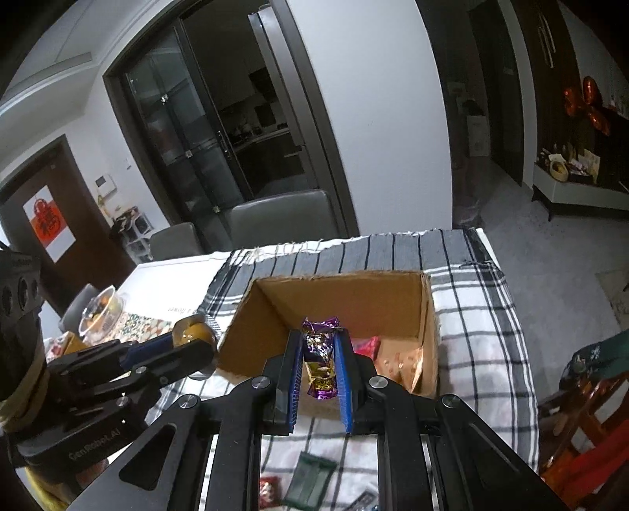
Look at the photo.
Distance of the point at (367, 130) from the lens, in cm? A rough figure will do. Format: JSON
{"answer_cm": 106}
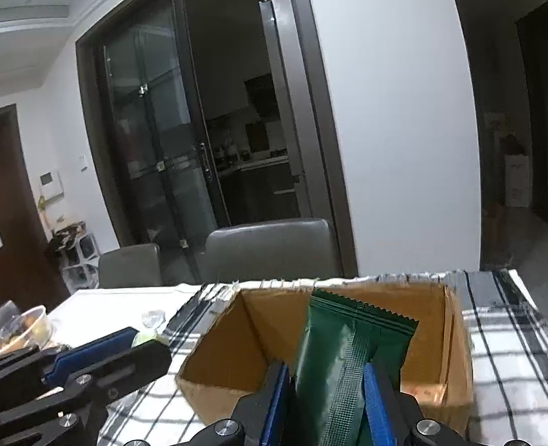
Distance of the point at (316, 424) from the lens, in cm? A rough figure will do. Format: JSON
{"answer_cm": 10}
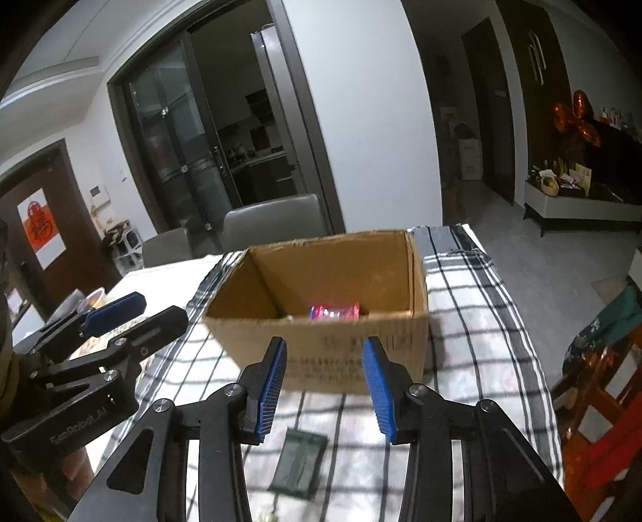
Distance of the point at (324, 471) from the lens, in cm? A rough figure will do. Format: JSON
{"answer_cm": 22}
